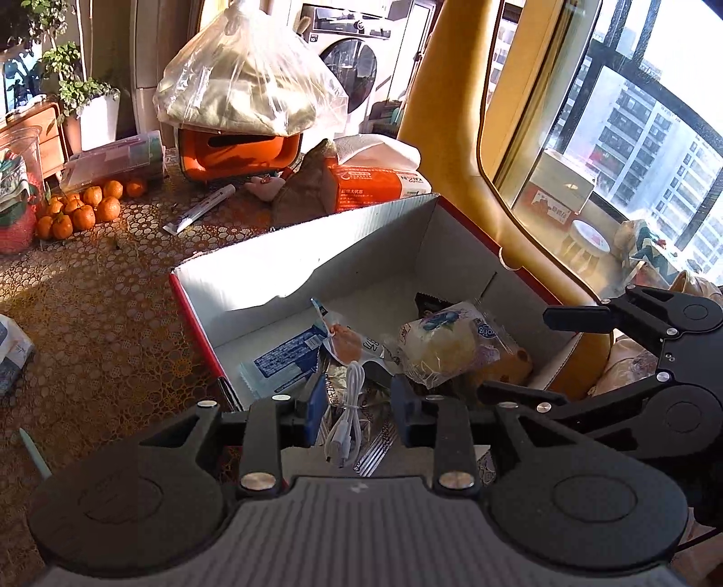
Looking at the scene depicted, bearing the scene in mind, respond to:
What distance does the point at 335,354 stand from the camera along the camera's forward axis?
28.0 centimetres

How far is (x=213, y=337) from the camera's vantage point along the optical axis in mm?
284

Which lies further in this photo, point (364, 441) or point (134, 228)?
point (134, 228)

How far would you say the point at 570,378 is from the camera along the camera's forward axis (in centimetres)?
58.3

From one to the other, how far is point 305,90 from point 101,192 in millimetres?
350

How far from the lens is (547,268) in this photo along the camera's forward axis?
0.591 meters

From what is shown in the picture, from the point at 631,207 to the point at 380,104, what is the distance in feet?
6.256

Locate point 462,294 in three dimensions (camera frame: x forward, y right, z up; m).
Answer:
(0.375, 0.119, 0.008)

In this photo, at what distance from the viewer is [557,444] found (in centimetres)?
7.0

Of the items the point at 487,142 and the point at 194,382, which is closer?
the point at 194,382

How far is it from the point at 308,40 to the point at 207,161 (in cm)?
129.6

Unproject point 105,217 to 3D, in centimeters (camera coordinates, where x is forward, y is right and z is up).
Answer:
(37.2, -36.0, 11.8)

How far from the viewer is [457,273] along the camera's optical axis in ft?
1.209

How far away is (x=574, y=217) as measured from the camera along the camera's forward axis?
1.795 metres

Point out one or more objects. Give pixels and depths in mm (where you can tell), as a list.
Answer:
- tissue pack [380,181]: 412 mm
- red-and-white cardboard box [316,253]: 302 mm
- blue sachet [285,357]: 291 mm
- plastic bag [242,83]: 349 mm
- sausage packet [348,339]: 295 mm
- white USB cable [348,416]

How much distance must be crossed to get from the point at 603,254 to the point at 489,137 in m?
1.329

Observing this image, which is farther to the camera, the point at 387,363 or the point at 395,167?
the point at 395,167

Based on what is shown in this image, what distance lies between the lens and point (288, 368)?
0.285m
